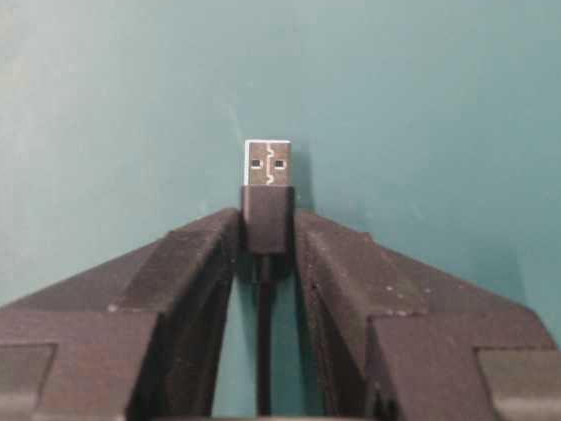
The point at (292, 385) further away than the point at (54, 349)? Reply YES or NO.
YES.
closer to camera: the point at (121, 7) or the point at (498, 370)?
The point at (498, 370).
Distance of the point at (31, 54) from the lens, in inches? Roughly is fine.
Approximately 7 inches.
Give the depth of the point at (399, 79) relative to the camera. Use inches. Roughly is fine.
Approximately 6 inches.
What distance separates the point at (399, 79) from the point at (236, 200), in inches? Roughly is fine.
Approximately 2 inches.
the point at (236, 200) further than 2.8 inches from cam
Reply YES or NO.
YES.
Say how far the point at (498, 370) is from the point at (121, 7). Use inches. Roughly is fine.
Approximately 6 inches.
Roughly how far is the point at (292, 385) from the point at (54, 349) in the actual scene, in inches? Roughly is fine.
Approximately 3 inches.
